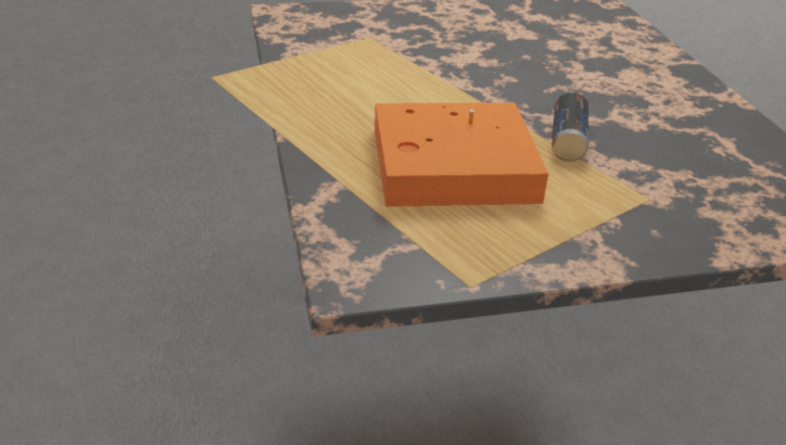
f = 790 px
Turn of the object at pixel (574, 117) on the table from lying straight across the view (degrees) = 79 deg
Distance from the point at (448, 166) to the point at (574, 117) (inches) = 9.6 inches
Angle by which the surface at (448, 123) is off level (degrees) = 0 deg
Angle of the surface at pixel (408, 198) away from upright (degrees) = 0 deg
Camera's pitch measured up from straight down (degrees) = 54 deg
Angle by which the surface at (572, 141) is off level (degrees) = 90 deg
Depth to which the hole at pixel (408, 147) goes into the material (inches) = 0.2 inches
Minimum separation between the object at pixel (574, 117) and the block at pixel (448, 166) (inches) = 1.5 inches
